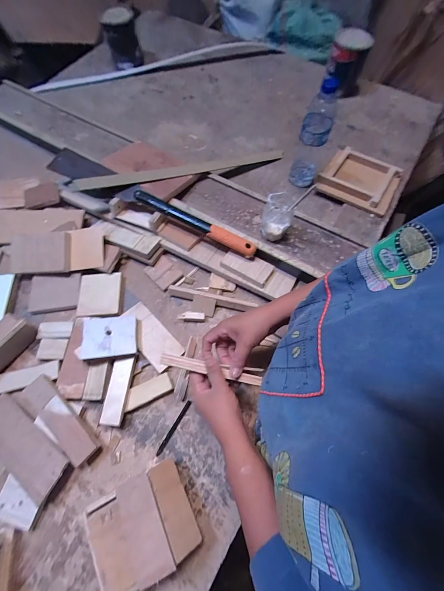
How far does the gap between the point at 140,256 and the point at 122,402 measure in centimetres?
31.1

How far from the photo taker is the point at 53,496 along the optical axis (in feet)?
1.453

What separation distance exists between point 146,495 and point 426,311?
0.419m

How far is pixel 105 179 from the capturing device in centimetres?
59.8

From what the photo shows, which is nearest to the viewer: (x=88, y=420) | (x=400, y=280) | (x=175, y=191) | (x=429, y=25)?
(x=400, y=280)

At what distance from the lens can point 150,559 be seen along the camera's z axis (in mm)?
341

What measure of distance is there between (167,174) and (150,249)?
0.666 feet

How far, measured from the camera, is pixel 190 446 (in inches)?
18.44

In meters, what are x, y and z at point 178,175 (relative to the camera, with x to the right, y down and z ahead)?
(-0.112, -0.306, 0.655)

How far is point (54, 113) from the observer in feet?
2.777

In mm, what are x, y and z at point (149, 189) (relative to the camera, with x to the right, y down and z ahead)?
(-175, -255, 619)

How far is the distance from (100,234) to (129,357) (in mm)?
309

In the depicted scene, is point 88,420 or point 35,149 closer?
point 88,420

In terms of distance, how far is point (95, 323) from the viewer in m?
0.515

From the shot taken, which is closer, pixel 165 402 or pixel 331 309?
pixel 331 309

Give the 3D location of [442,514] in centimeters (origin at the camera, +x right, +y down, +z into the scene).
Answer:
(11.1, 11.0, 13.0)

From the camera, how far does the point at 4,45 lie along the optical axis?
3.749 ft

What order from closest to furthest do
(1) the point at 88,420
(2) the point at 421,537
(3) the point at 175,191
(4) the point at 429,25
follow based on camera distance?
(2) the point at 421,537
(1) the point at 88,420
(3) the point at 175,191
(4) the point at 429,25

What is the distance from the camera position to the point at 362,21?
107.5 cm

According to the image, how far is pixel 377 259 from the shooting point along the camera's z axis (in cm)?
25.6

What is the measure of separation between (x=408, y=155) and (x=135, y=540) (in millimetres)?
1042

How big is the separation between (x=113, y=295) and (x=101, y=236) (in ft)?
0.501

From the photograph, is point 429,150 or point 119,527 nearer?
point 119,527
